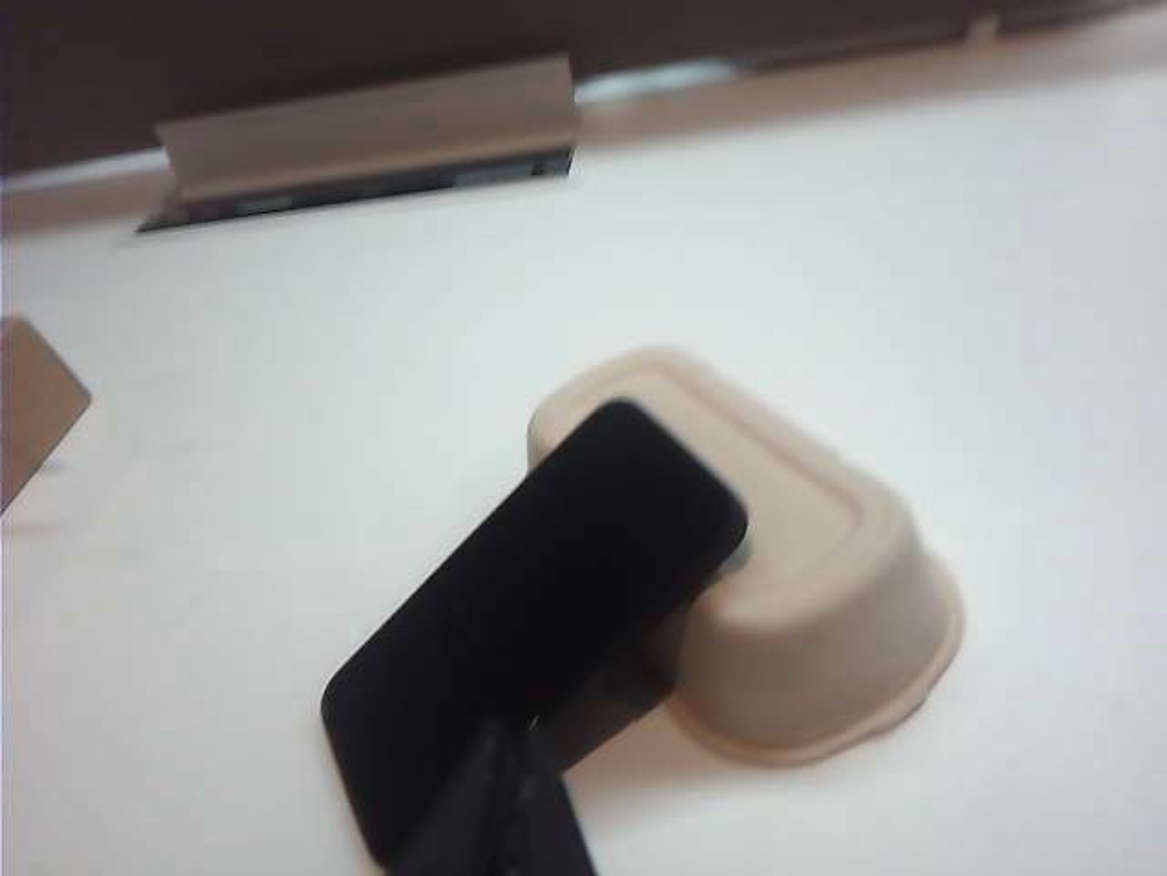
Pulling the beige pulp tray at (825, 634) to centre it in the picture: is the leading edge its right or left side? left
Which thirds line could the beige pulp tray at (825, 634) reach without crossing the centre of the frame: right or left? right
